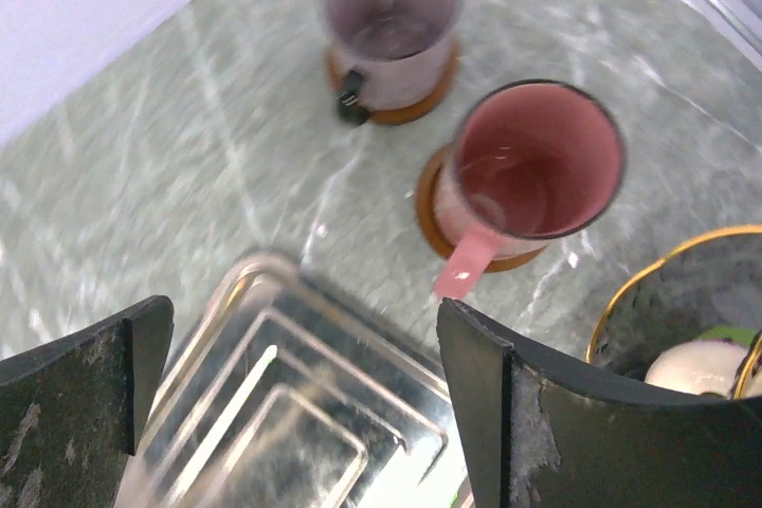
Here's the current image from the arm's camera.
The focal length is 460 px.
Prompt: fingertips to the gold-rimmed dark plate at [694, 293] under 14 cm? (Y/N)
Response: N

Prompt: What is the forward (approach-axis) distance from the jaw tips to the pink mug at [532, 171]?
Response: 19.1 cm

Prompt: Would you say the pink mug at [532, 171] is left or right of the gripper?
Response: Right

